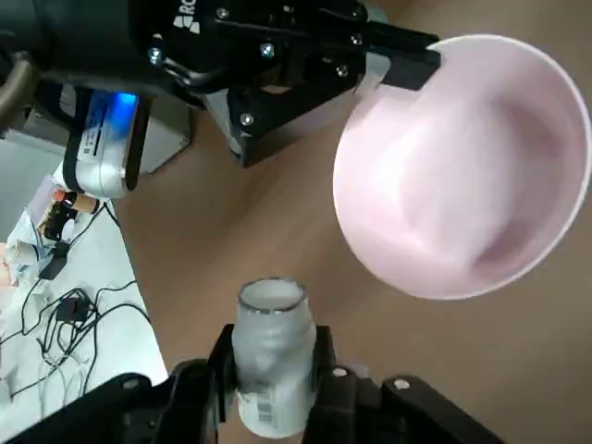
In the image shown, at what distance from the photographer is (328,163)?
0.518 m

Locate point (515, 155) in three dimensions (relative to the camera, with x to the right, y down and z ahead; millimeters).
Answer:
(136, -44, 222)

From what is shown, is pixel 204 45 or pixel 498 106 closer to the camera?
pixel 204 45

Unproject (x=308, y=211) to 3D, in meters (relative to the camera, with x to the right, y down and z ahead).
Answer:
(0.016, -0.023, 0.517)

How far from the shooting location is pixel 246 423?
14.0cm

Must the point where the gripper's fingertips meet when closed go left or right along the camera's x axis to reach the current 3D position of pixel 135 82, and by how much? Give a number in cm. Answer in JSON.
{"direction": "left", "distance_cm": 6.0}

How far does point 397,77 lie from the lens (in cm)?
18.2

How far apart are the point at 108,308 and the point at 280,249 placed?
471 mm

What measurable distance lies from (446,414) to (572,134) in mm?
162

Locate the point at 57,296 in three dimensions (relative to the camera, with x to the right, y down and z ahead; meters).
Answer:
(-0.624, 0.181, 0.925)

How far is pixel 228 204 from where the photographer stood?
0.625 metres

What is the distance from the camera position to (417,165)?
25.1 centimetres

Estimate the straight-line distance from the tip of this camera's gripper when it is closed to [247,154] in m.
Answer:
0.084

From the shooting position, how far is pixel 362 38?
16.5 cm

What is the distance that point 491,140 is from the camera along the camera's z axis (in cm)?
22.8

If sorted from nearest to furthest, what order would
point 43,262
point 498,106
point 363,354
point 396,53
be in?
point 396,53
point 498,106
point 363,354
point 43,262

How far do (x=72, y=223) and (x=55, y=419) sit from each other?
1.057 meters

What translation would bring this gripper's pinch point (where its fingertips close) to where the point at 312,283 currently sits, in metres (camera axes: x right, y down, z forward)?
(0.028, 0.025, 0.324)

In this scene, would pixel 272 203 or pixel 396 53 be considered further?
pixel 272 203

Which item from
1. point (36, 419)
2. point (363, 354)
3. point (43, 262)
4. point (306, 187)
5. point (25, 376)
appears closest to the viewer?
point (363, 354)

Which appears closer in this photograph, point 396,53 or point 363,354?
point 396,53

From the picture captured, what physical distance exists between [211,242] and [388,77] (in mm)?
495

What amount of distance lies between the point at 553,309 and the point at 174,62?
1.184ft

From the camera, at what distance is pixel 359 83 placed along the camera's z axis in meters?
0.169

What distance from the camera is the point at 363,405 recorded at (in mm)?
99

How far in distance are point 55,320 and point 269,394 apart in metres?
0.973

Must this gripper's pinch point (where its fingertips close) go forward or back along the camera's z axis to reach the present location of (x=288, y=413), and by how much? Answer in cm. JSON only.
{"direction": "back", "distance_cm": 2.3}
